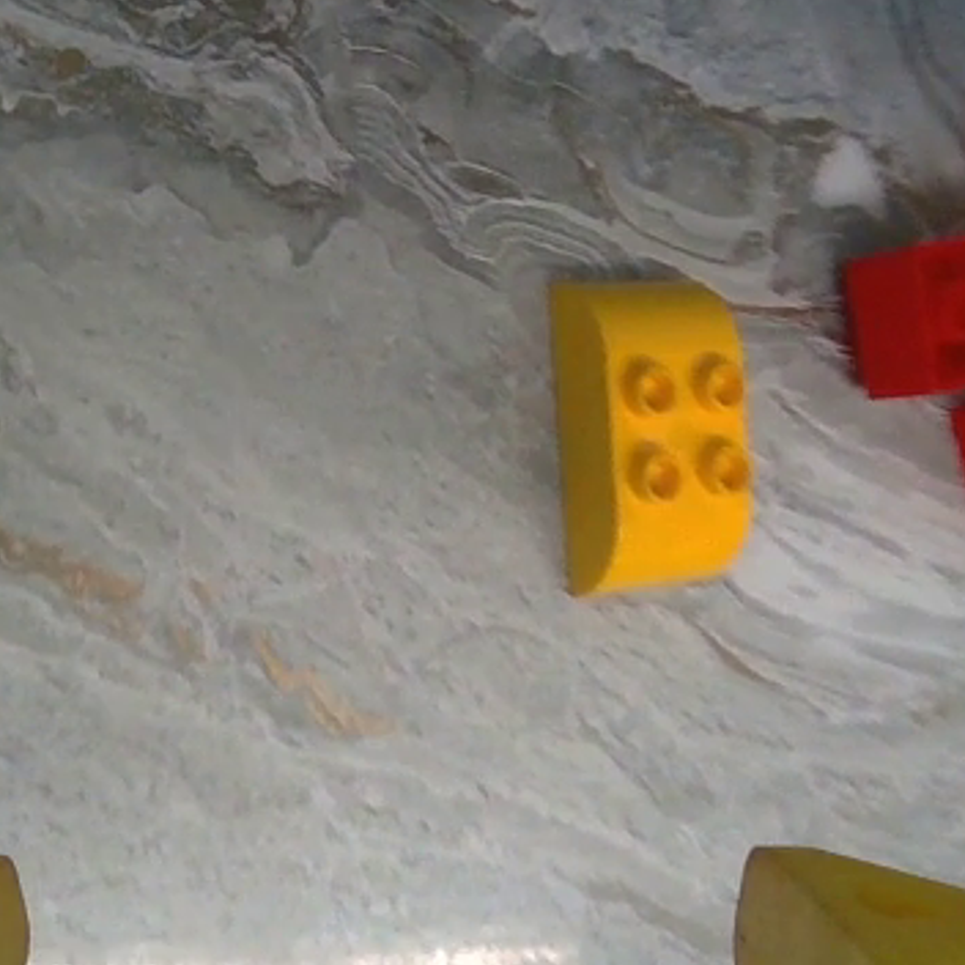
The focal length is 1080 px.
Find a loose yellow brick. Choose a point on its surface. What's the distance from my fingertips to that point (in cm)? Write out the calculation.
Where the fingertips would meet: pixel (376, 911), depth ≈ 9.3 cm
Loose yellow brick: pixel (656, 431), depth ≈ 20.3 cm
Ahead = object depth − fingertip depth = 20.3 − 9.3 = 11.0 cm
Right of the fingertips ≈ 5.4 cm
Down from the fingertips ≈ -4.9 cm
Distance = √(ahead² + right² + down²) = √(11.0² + 5.4² + (-4.9)²) = 13.2 cm
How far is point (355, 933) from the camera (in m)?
0.205
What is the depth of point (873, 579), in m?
0.250
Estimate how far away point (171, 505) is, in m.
0.190
